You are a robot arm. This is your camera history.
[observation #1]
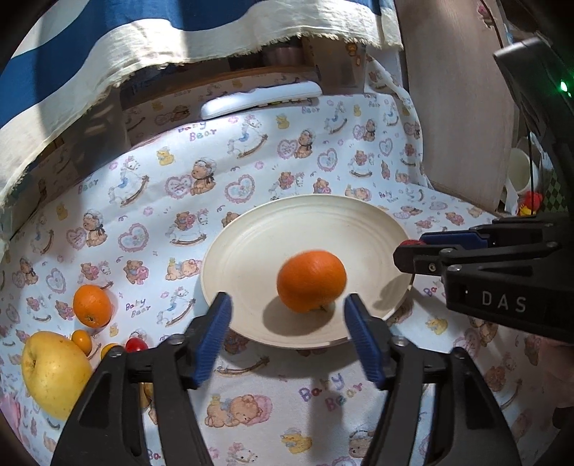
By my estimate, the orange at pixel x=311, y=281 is 14 cm from the camera.
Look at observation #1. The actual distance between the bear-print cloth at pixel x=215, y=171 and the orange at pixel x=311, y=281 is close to 16 cm.
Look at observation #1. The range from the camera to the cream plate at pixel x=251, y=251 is 23 cm.
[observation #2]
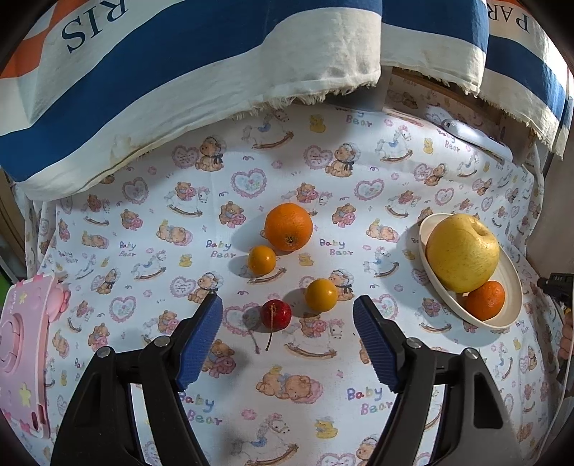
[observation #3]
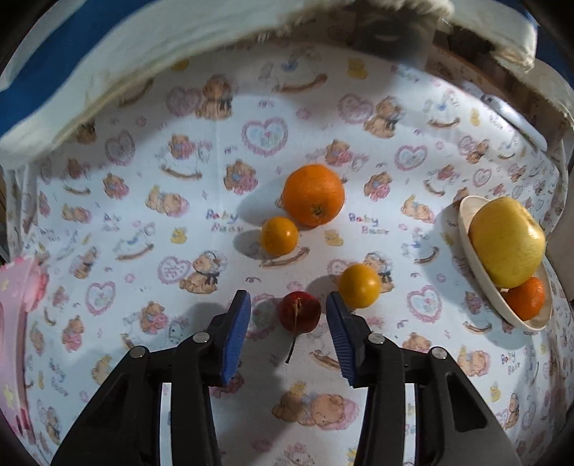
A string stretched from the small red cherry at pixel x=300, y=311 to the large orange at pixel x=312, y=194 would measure 8 cm.
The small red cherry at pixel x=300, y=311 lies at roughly 12 cm from the camera.
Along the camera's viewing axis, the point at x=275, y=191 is 19 cm out.
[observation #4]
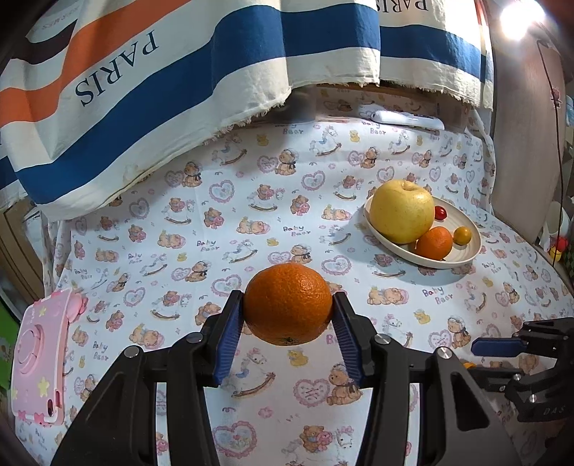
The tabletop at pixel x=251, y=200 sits 31 cm from the camera.
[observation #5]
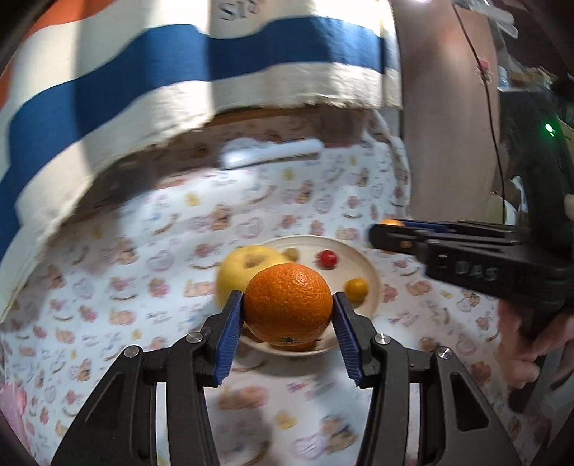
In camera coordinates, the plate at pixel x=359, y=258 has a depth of 29 cm.
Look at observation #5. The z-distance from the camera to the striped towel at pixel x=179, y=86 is 14 cm.
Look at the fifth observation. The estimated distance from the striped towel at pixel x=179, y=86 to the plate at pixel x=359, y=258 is 29 cm.
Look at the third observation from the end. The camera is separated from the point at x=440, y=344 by 12 cm.
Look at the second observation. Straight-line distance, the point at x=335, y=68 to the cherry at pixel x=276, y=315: 17 cm.
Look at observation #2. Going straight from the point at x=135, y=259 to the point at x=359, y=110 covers 31 cm.
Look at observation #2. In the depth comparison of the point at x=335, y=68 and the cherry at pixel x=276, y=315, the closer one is the point at x=335, y=68.
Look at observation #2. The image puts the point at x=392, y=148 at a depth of 20 cm.
